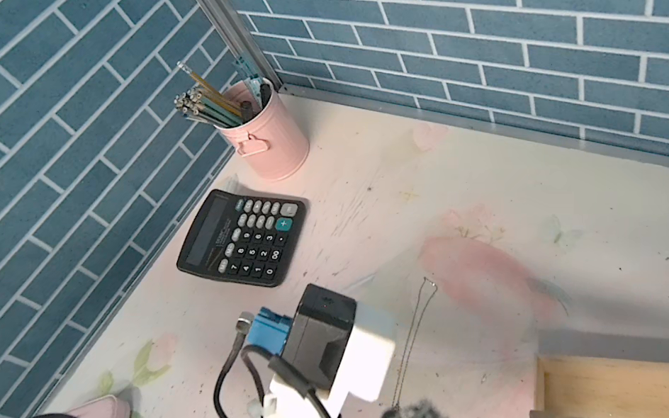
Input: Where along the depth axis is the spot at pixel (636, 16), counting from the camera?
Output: 0.408 m
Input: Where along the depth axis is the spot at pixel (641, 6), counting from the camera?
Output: 0.398 m
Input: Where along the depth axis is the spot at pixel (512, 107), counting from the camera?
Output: 0.605 m
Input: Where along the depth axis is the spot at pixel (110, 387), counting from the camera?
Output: 0.668 m
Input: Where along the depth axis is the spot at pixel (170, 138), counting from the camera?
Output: 0.793 m
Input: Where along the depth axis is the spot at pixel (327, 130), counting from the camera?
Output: 0.754 m
